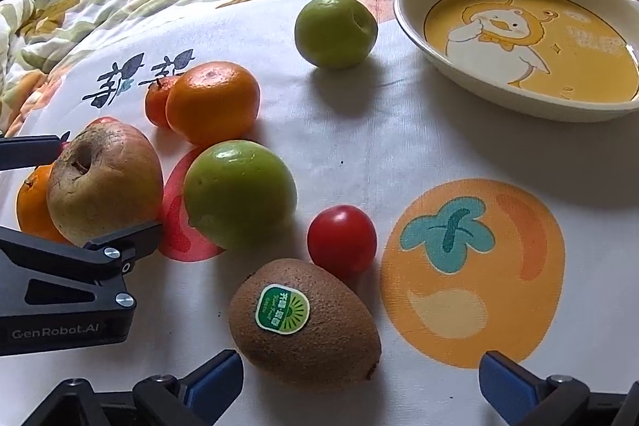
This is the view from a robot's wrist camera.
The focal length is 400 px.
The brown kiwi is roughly 6.3 cm across.
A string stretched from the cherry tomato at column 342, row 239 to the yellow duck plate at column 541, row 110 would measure 12.8 cm.
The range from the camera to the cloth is 16.6 cm.
